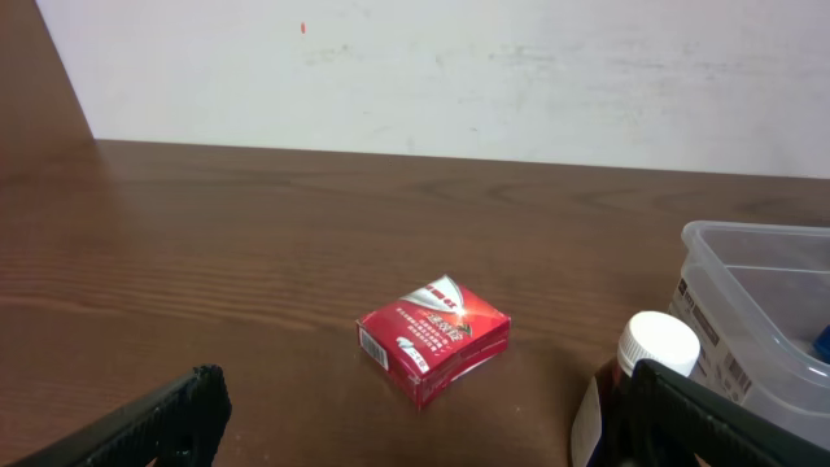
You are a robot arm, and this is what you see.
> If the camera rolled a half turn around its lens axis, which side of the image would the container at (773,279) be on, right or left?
Left
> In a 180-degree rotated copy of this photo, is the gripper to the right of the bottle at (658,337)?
Yes
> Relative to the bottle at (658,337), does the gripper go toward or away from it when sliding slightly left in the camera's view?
Away from
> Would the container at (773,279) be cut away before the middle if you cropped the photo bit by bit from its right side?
Yes
